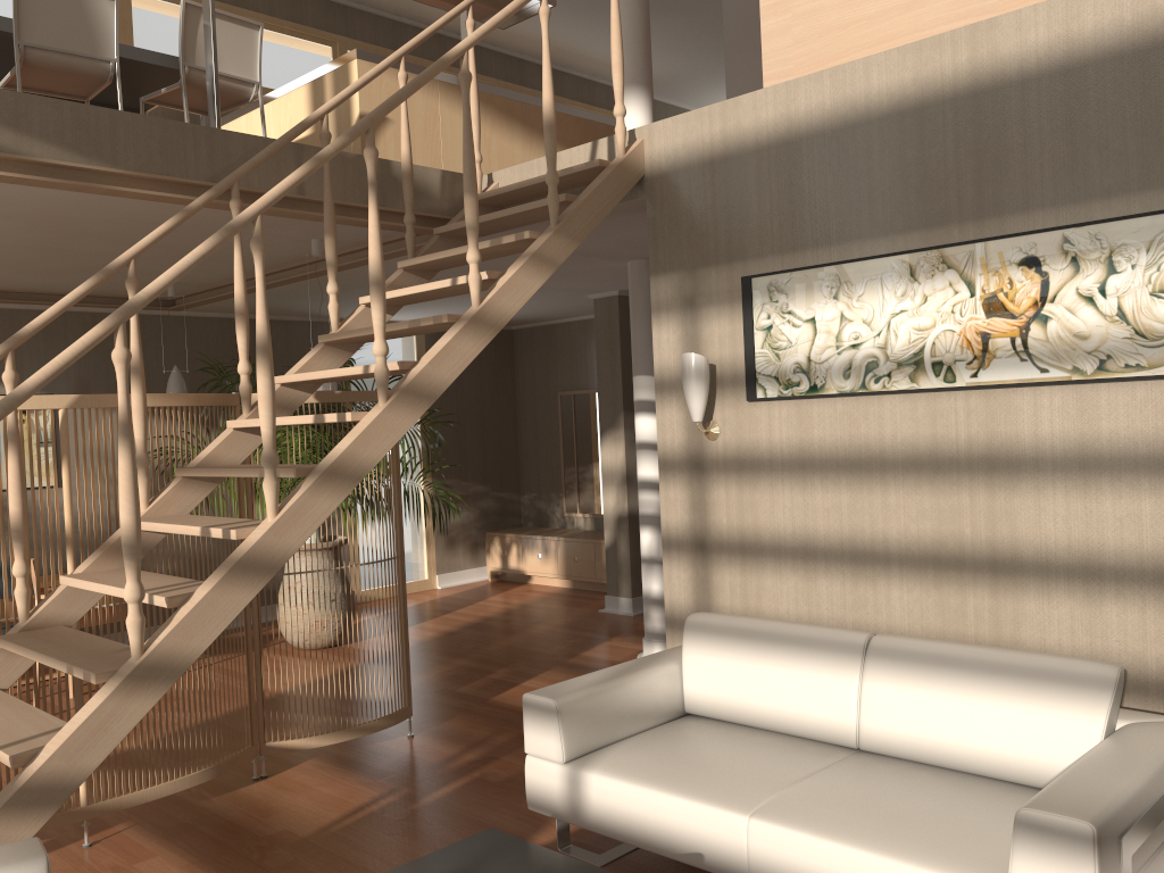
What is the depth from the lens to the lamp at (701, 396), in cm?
404.4
